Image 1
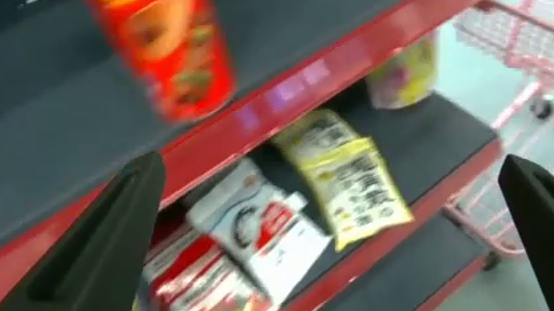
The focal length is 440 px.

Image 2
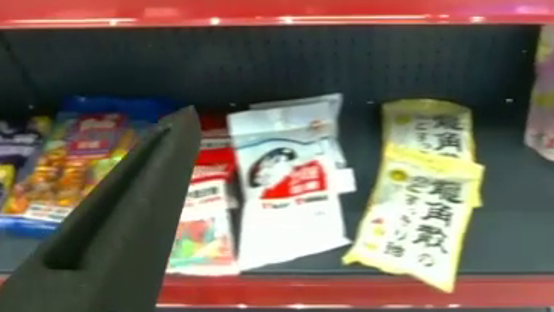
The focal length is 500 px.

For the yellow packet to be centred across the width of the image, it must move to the left.
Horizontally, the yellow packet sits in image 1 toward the right.
